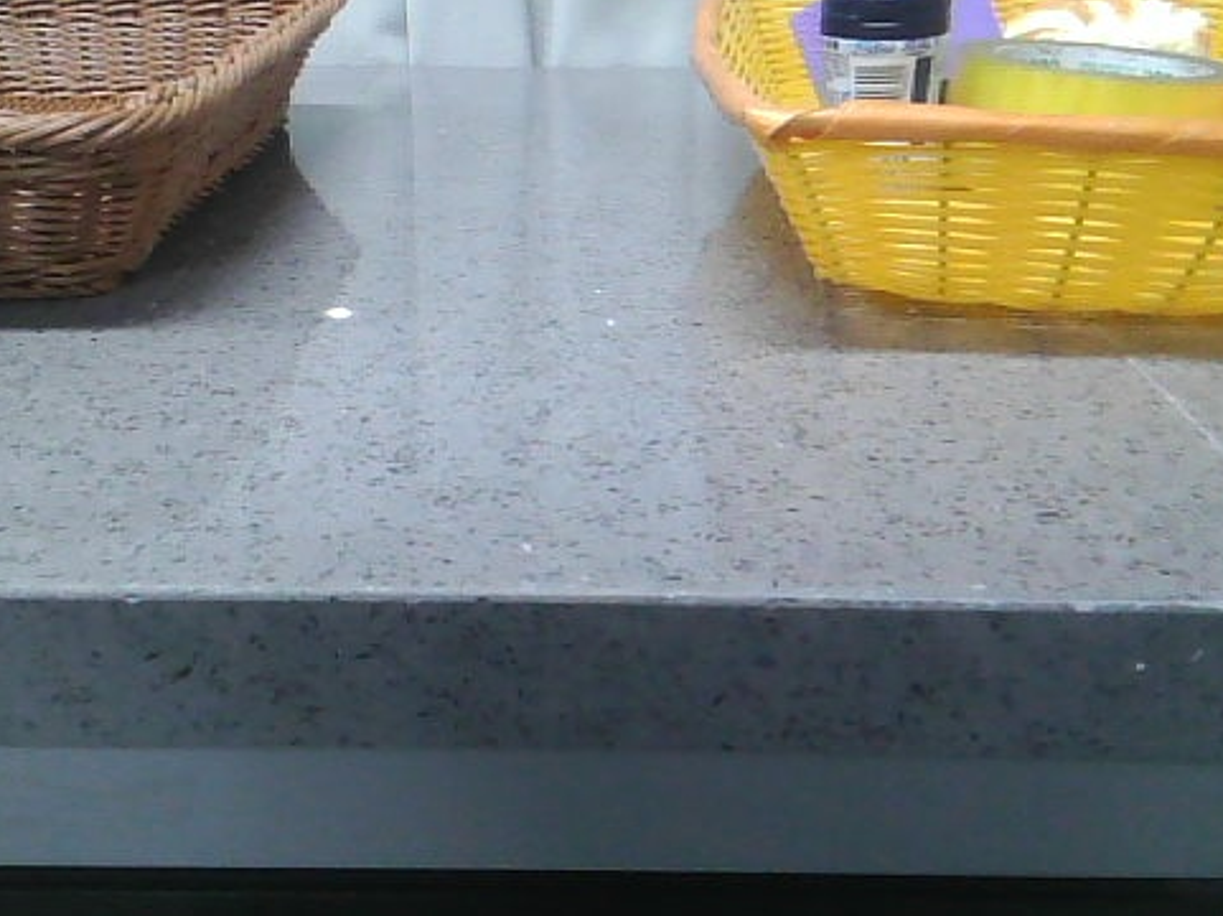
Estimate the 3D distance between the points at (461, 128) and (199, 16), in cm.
23.1
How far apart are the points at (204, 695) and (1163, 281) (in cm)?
28.1
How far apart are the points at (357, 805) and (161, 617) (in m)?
0.074
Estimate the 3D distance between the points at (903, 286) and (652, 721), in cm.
17.2
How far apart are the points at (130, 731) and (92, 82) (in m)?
0.488
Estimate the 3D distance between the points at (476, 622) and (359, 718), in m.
0.035
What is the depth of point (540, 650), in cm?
25.6
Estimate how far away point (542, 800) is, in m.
0.296
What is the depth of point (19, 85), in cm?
66.0
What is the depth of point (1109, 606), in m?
0.250
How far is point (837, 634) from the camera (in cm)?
25.2
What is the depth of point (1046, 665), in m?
0.255
